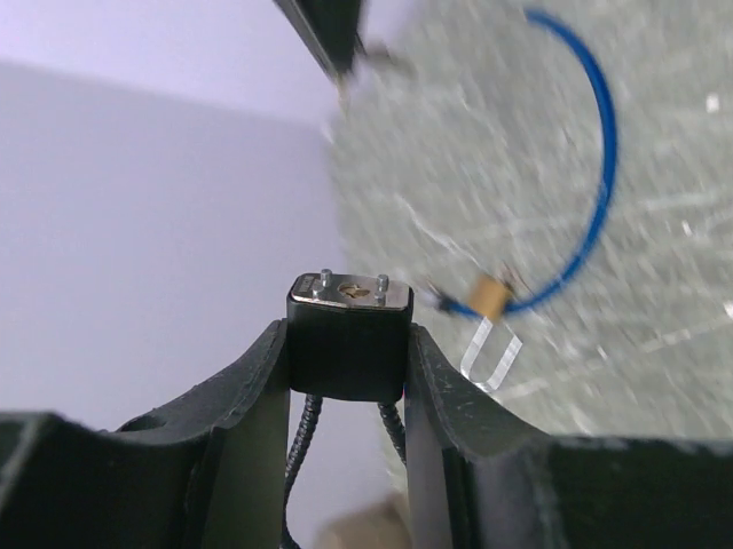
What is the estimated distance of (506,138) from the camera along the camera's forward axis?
24.12 inches

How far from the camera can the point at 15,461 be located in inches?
1.37

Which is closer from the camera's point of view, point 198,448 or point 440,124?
point 198,448

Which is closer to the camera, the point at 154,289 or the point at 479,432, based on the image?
the point at 479,432

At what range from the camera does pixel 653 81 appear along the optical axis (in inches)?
17.99

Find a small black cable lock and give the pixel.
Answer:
(349, 349)

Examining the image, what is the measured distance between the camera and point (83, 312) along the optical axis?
0.69 meters

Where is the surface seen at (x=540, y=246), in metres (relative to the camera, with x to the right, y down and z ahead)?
(0.199, -0.032, 0.563)

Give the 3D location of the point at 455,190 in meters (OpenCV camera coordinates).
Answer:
(0.124, -0.118, 0.690)

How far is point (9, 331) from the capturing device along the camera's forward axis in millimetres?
642

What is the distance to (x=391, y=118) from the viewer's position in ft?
2.75

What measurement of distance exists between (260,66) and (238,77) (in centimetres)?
4.6

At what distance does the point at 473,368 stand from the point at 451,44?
461 mm

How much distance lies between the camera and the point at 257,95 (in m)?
0.95

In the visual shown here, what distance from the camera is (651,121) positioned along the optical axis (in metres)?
0.46

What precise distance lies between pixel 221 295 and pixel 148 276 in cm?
11.3

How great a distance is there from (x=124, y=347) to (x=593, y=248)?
0.62 metres
